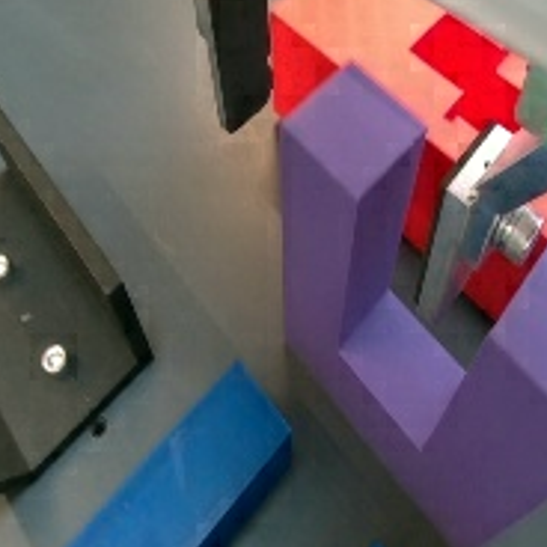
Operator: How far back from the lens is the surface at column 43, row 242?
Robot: ~9.2 in.
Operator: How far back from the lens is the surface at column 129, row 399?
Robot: ~8.1 in.
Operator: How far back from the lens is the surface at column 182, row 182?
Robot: ~10.1 in.
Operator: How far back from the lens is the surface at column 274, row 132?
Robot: ~10.6 in.
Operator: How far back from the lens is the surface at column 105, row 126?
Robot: ~10.9 in.
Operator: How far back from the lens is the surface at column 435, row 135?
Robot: ~7.5 in.
